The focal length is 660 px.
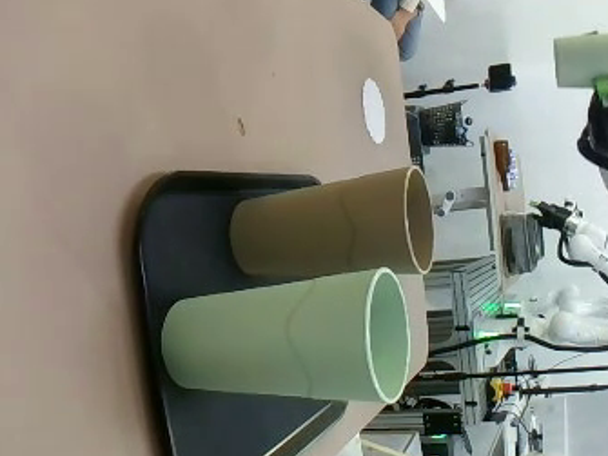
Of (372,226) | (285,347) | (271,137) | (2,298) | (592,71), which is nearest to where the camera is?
(2,298)

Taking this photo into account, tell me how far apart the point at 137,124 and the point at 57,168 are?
0.306 feet

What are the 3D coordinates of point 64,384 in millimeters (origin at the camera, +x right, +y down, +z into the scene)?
(-142, 87, 361)

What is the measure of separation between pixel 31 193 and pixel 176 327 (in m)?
0.144

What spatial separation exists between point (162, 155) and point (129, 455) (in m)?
0.215

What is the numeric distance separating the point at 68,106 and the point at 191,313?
161 millimetres

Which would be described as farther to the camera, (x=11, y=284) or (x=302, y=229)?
(x=302, y=229)

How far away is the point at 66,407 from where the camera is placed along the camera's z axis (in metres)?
0.358

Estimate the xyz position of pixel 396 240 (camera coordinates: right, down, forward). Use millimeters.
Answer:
(67, 9, 478)

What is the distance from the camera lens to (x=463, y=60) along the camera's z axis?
3378 millimetres

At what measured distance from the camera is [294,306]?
40.3 centimetres

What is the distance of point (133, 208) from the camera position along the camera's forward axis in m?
0.441

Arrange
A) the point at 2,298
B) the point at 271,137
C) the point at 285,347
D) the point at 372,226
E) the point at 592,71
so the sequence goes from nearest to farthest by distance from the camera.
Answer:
the point at 2,298, the point at 285,347, the point at 372,226, the point at 271,137, the point at 592,71

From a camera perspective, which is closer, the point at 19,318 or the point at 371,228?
the point at 19,318

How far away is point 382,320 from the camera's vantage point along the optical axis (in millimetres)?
439

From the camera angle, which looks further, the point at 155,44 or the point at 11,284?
the point at 155,44

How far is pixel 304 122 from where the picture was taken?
2.472 feet

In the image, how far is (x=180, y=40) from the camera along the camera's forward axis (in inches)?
20.44

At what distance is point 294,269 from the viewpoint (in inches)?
20.69

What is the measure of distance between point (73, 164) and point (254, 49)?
30.4 centimetres

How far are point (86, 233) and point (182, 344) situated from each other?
102mm

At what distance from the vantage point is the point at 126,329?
0.422 m

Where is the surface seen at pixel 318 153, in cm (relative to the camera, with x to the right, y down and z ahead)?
(1.6, -8.9, 78.7)
